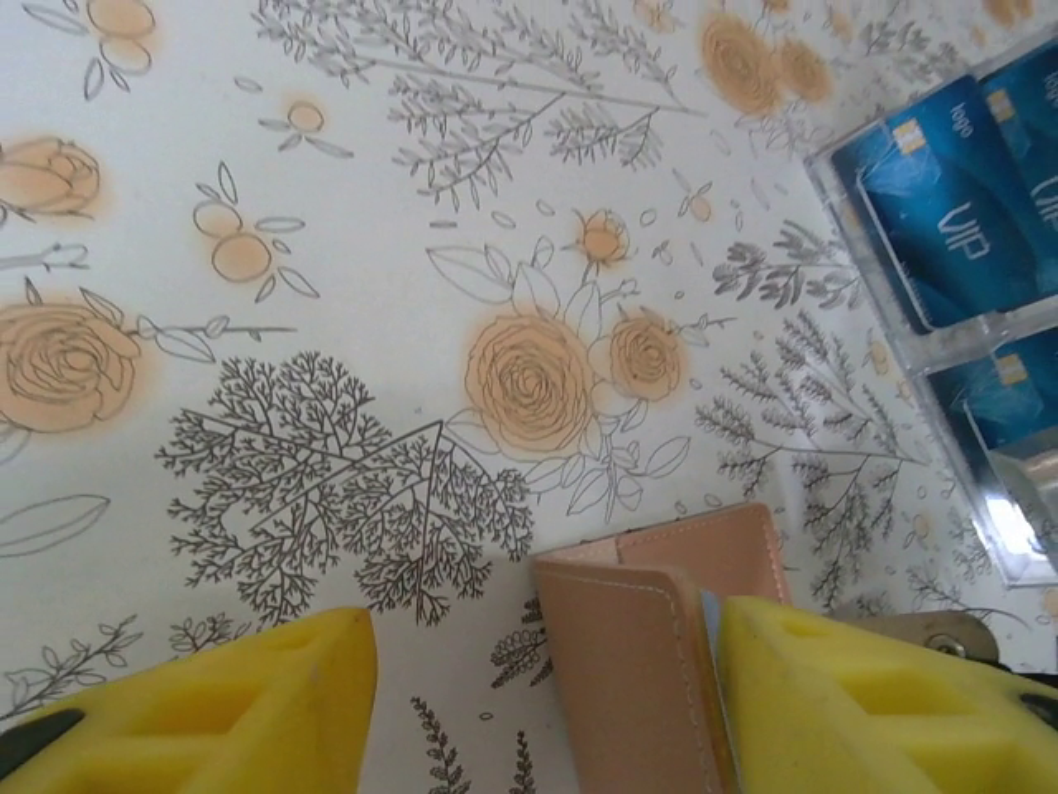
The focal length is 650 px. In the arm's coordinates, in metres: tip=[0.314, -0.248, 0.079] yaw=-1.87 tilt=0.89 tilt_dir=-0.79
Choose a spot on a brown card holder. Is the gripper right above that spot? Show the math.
Brown card holder: at (622, 594)
Going straight down, the gripper lands at: (407, 621)
Gap right in the image: about 0.026 m
Gap up in the image: about 0.005 m
Image right, in the arm's axes = (cos(yaw), sin(yaw)) = (cos(-1.87), sin(-1.87)) = (-0.295, -0.956)
Image up, in the arm's axes = (-sin(yaw), cos(yaw)) = (0.956, -0.295)
Move = gap right * image right + gap up * image up = 0.026 * (-0.295, -0.956) + 0.005 * (0.956, -0.295) = (-0.003, -0.026) m
Goal = tip + move = (0.314, -0.248) + (-0.003, -0.026) = (0.311, -0.274) m
Length of the move = sqrt((-0.003)^2 + (-0.026)^2) = 0.026 m
Lined up (within 0.02 m)? 0.026 >= 0.02, so no
